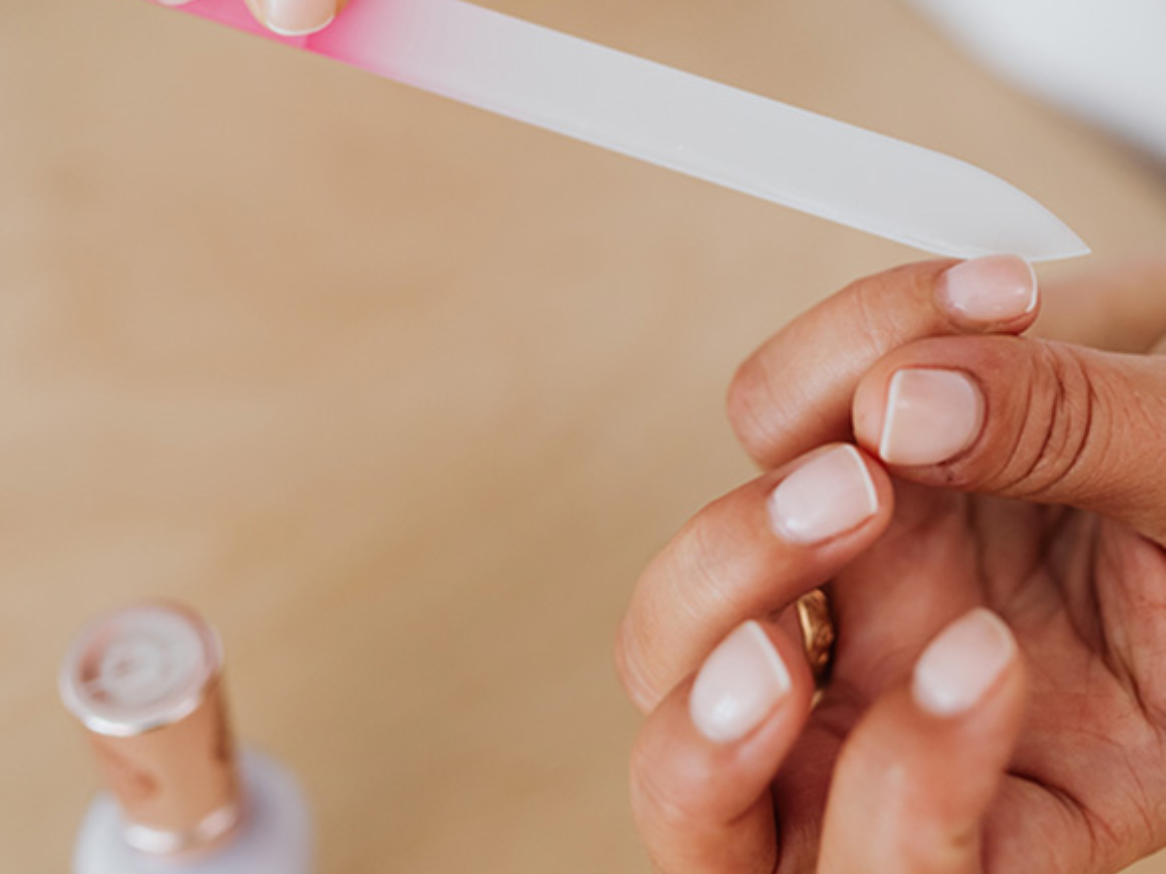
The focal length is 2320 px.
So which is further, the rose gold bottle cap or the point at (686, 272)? point at (686, 272)
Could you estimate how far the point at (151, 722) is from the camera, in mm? 258
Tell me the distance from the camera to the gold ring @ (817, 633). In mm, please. 273
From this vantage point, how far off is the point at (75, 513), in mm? 335
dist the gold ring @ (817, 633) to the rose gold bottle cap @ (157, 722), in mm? 77
